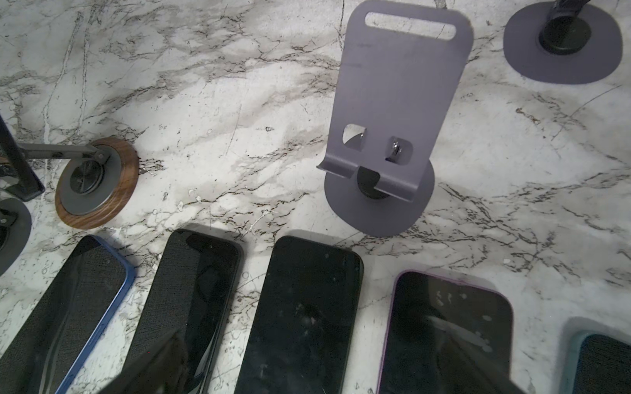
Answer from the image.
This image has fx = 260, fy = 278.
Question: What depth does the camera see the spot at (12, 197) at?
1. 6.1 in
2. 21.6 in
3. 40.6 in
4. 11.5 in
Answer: 4

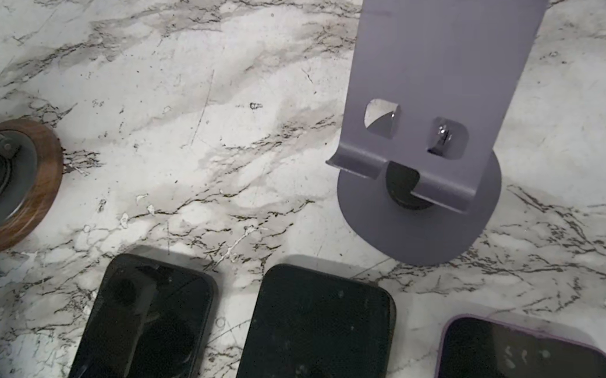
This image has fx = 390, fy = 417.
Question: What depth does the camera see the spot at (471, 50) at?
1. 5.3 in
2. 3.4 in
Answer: 1

